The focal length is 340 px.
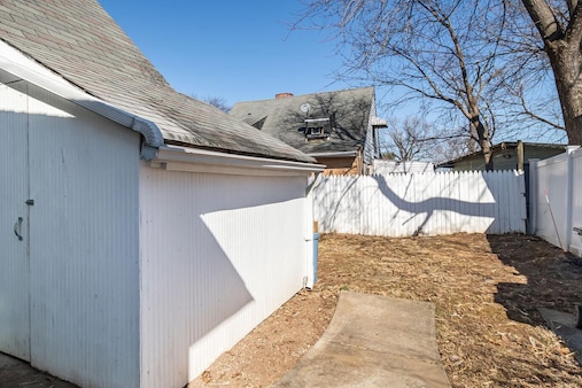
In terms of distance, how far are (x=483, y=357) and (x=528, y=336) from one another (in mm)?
876

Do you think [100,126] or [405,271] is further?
[405,271]

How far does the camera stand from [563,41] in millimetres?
8072

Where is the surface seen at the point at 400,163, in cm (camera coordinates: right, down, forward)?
(662, -187, 2121)

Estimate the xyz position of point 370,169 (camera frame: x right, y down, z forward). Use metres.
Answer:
(4.34, -1.38, 19.13)

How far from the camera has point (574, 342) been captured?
3897 mm

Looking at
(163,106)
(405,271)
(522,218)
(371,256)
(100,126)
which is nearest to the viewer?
(100,126)

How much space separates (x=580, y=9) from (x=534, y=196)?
15.7 ft

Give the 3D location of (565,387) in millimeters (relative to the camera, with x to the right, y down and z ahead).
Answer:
(2364, 1676, 3092)

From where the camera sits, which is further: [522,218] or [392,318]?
[522,218]

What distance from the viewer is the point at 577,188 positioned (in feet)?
24.0

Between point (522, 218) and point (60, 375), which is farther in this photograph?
point (522, 218)

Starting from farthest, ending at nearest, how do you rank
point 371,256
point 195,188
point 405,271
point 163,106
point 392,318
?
point 371,256, point 405,271, point 392,318, point 163,106, point 195,188

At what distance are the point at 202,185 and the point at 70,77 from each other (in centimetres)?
144

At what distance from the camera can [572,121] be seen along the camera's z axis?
823cm

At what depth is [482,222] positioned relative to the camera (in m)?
10.7

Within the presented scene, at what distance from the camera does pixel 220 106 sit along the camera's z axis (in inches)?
1700

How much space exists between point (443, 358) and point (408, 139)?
33.4m

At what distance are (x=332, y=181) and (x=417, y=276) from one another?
557 centimetres

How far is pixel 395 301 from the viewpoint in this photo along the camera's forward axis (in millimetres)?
5312

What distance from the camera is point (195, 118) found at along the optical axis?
390cm

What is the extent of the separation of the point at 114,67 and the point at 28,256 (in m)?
2.63

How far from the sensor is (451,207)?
10.9m
